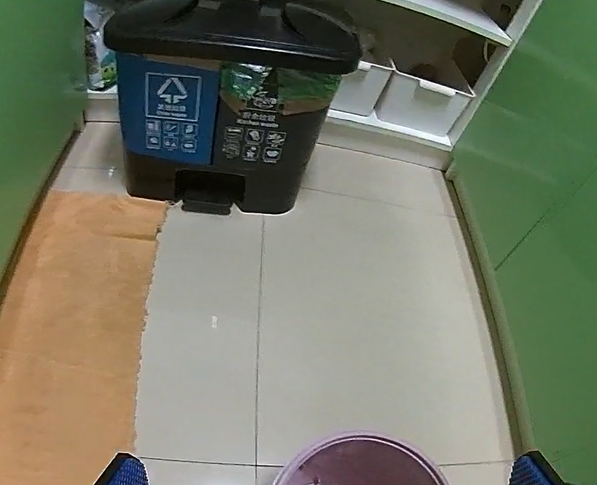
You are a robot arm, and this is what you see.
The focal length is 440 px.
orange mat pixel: (68, 340)
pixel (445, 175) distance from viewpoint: 113 cm
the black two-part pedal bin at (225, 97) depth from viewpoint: 67 cm
